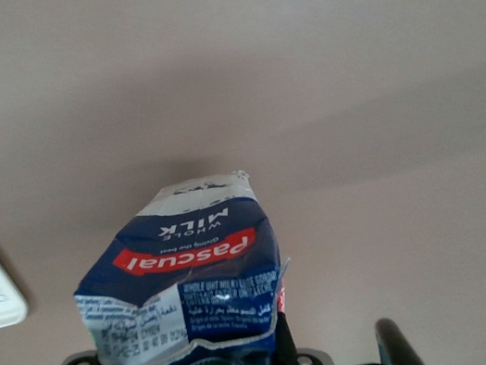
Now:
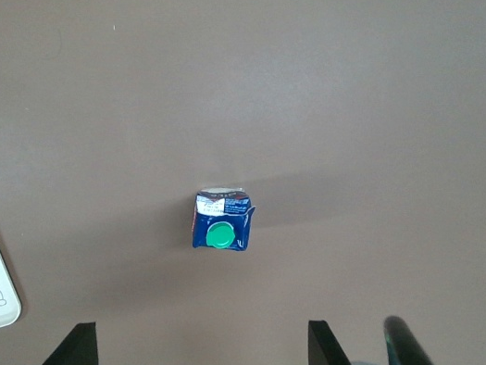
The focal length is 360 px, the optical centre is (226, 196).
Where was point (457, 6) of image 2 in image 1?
out of view
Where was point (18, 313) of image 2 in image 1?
[26, 309]
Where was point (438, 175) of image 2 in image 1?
out of view
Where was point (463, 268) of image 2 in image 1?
out of view
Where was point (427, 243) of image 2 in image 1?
out of view
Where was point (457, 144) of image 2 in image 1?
out of view
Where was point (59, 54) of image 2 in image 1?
out of view
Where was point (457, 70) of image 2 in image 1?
out of view
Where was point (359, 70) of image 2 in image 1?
out of view
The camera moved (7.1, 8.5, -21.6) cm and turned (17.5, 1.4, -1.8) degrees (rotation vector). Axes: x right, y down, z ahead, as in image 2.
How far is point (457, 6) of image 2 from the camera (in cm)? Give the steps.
Match in image 1: out of view, so can't triangulate
Estimated depth ≈ 57.4 cm
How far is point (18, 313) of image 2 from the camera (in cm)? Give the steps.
Match in image 1: (26, 309)
Lens distortion: small
Without the rotation = (26, 309) rotated by (-17.5, -1.4, 1.8) degrees = (-25, 442)
Disparity in y = 442 - 313 = 129 px
Pixels from centre = 442 - 196 = 246 px
Depth = (focal length · move down - pixels from centre · move ahead) / disparity = (360 · 8.5 - 246 · (-21.6)) / 129 = (3060 - (-5313.6)) / 129 = 8373.6 / 129 = 64.9 cm
